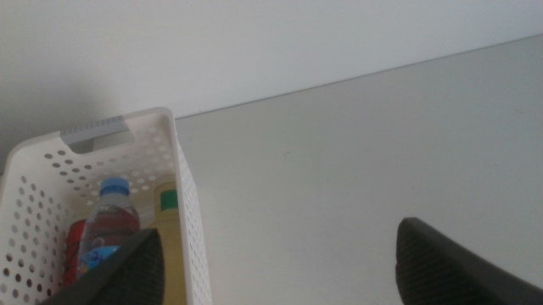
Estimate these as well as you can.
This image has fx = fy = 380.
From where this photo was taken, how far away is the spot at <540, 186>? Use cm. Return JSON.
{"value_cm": 47.4}
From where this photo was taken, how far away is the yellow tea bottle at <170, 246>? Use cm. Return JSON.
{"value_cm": 42.6}
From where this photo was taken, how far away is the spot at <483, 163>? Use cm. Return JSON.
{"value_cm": 50.5}
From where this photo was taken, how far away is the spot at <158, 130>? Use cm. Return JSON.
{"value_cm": 45.0}
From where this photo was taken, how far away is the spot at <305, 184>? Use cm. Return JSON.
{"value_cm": 52.5}
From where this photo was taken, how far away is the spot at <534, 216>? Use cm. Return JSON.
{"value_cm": 45.3}
